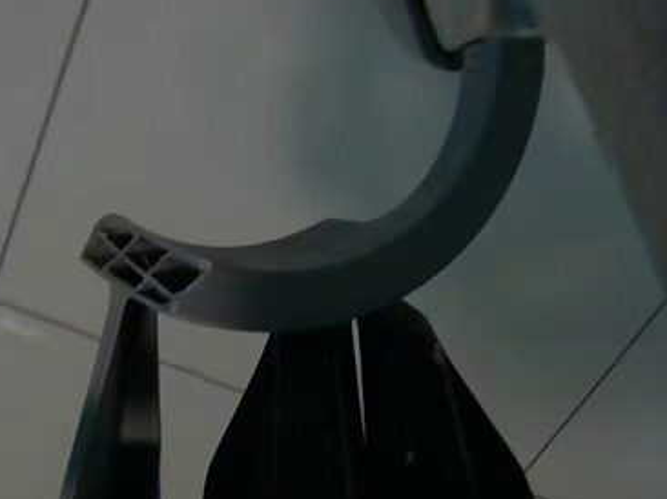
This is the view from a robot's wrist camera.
- camera-nearest of pixel [578, 388] and pixel [396, 447]: pixel [396, 447]
- camera-nearest of pixel [414, 366] and pixel [121, 50]: pixel [414, 366]
- depth of pixel [445, 241]: 9.7cm
